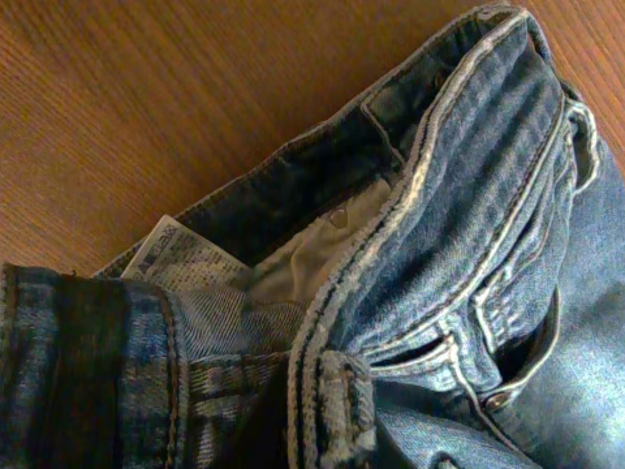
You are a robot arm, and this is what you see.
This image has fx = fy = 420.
Input: Which is nearer to the camera, would you say: the spot at pixel column 594, row 226 or the spot at pixel column 17, row 47?
Output: The spot at pixel column 17, row 47.
Input: How far back from the lens is the spot at pixel column 365, row 63 (centimetres)?
Output: 20.1 cm.
Input: what depth is the spot at pixel column 139, row 231 at
Give it in centimetres.
Output: 18.8 cm.
Input: Report the depth value at the spot at pixel column 107, row 228. Give it in centimetres.
Output: 18.5 cm.
Input: For this image, is the spot at pixel column 21, row 170 less than 24 cm away from the camera? (Y/N)
Output: Y.
Input: What distance is the spot at pixel column 202, row 77 from the camera at (centimetres)?
Output: 18.4 cm.
Input: Checking: how far is the spot at pixel column 365, row 63 from the spot at pixel column 17, row 47 (centimetres)?
Output: 14.5 cm.
Input: Please give distance of the spot at pixel column 107, row 228 from the spot at pixel column 202, row 77. Give it in centimetres.
Output: 7.8 cm.
